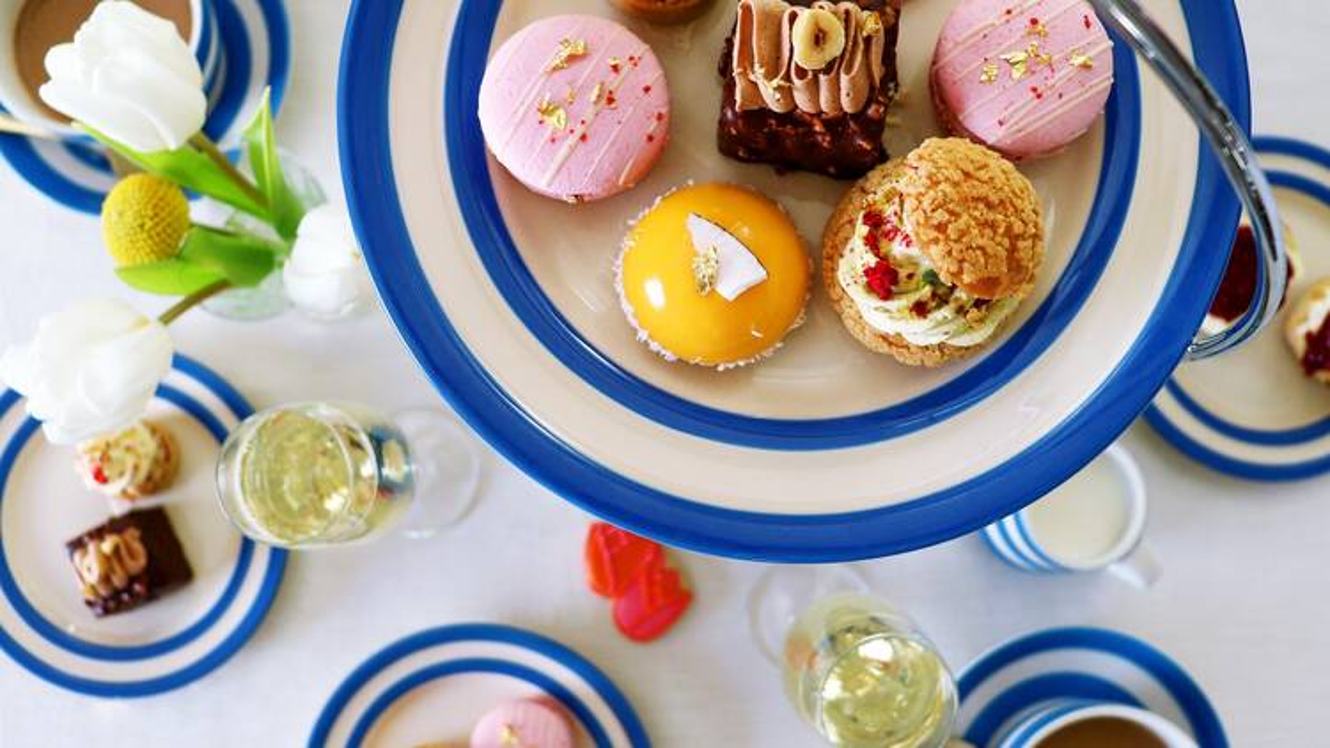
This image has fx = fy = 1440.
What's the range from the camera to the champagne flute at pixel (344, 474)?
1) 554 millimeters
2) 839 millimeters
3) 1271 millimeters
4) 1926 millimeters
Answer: 1
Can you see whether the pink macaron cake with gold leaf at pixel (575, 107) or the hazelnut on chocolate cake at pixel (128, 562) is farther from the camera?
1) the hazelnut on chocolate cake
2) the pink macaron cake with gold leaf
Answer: 1
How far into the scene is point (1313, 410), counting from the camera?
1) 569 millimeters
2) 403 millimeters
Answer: 1
